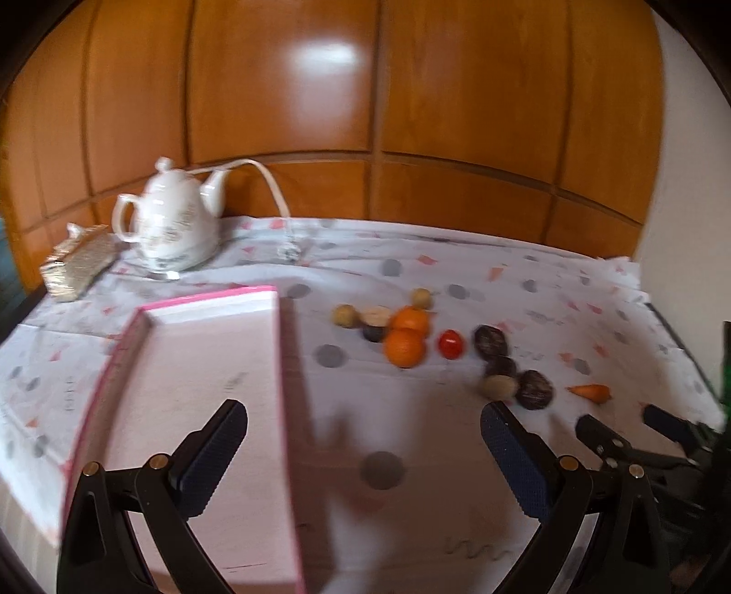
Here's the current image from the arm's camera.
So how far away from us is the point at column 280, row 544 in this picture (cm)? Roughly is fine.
13
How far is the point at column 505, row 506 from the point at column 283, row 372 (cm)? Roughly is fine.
21
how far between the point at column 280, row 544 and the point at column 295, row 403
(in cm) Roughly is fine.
12
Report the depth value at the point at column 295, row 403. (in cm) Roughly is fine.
22
